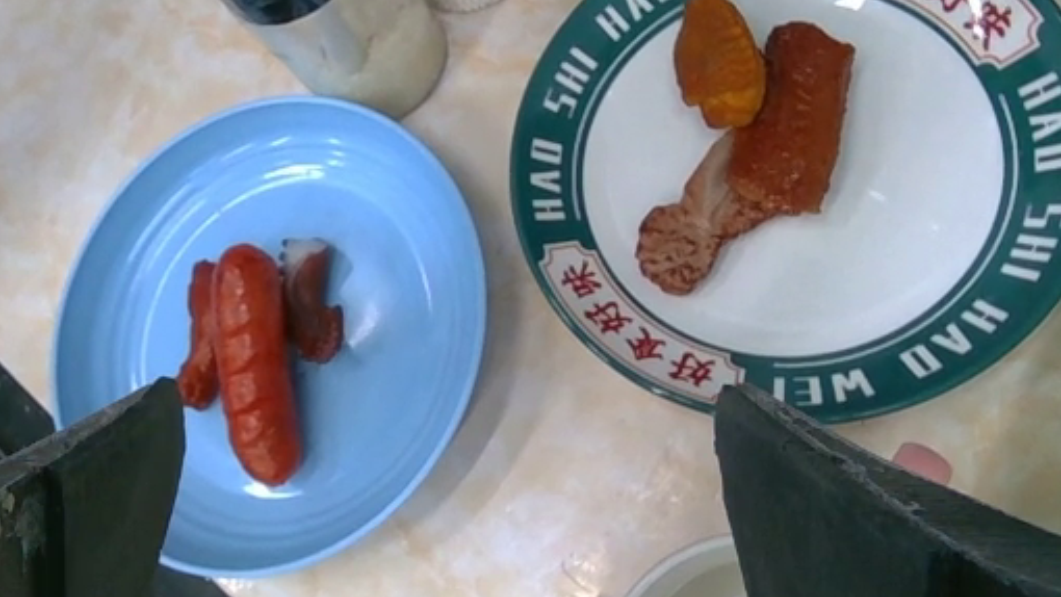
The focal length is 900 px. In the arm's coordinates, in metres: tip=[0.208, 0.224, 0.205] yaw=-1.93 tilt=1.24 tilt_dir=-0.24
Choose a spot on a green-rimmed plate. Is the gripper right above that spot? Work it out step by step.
Green-rimmed plate: at (864, 300)
Where the gripper would land: (624, 514)
Offset right in the picture ≈ 0.089 m
Offset up in the picture ≈ 0.068 m
Picture right, in the arm's axes = (cos(yaw), sin(yaw)) = (cos(-1.93), sin(-1.93)) = (-0.352, -0.936)
Picture up, in the arm's axes = (-sin(yaw), cos(yaw)) = (0.936, -0.352)
Move = offset right · picture right + offset up · picture up = 0.089 · (-0.352, -0.936) + 0.068 · (0.936, -0.352) = (0.032, -0.107) m
New position = tip + move = (0.208, 0.224) + (0.032, -0.107) = (0.240, 0.117) m
Distance to move = √(0.032² + (-0.107)²) = 0.112 m
Lined up (within 0.02 m)? 0.112 ≥ 0.02, so no
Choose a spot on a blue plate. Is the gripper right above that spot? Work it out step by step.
Blue plate: at (296, 165)
Where the gripper would land: (624, 514)
Offset right in the picture ≈ -0.133 m
Offset up in the picture ≈ 0.152 m
Picture right, in the arm's axes = (cos(yaw), sin(yaw)) = (cos(-1.93), sin(-1.93)) = (-0.352, -0.936)
Picture up, in the arm's axes = (-sin(yaw), cos(yaw)) = (0.936, -0.352)
Move = offset right · picture right + offset up · picture up = -0.133 · (-0.352, -0.936) + 0.152 · (0.936, -0.352) = (0.189, 0.071) m
New position = tip + move = (0.208, 0.224) + (0.189, 0.071) = (0.397, 0.295) m
Distance to move = √(0.189² + 0.071²) = 0.202 m
Lined up (within 0.02 m)? 0.202 ≥ 0.02, so no
